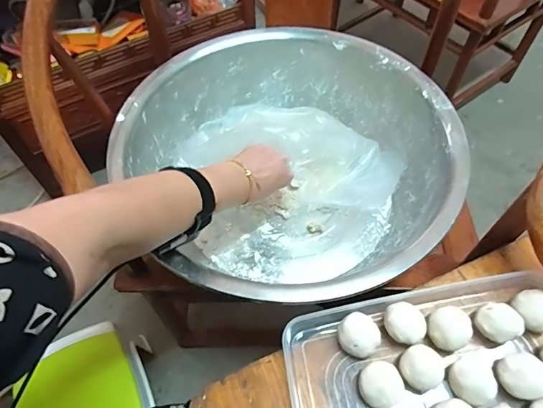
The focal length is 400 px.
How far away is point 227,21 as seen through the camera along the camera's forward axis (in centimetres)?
103.0

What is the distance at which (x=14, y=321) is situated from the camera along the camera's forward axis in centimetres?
23.6

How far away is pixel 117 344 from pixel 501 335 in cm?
63.0

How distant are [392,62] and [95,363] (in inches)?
29.27

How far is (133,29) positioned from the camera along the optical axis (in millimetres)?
1014

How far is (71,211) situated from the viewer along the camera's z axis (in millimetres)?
311

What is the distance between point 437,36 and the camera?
71.4 centimetres

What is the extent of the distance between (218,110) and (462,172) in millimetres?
446

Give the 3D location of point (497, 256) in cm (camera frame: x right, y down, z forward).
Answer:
(27.9, 6.5, 49.8)

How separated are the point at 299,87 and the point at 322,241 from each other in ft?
1.03

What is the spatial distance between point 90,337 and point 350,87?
26.51 inches

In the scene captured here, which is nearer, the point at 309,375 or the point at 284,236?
the point at 309,375

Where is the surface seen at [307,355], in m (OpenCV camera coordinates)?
(0.040, 0.170, 0.450)

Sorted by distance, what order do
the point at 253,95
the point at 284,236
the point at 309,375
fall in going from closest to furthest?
the point at 309,375 < the point at 284,236 < the point at 253,95

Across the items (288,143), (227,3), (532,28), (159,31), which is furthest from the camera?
(532,28)

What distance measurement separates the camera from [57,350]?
30.04 inches

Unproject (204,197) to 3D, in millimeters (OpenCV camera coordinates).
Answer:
(-73, -7, 441)

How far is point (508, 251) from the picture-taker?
0.50m

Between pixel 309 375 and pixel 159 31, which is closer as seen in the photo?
pixel 309 375

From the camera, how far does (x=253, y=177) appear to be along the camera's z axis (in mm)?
528

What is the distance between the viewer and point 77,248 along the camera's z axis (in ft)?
0.97

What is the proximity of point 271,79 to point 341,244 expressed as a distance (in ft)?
1.13
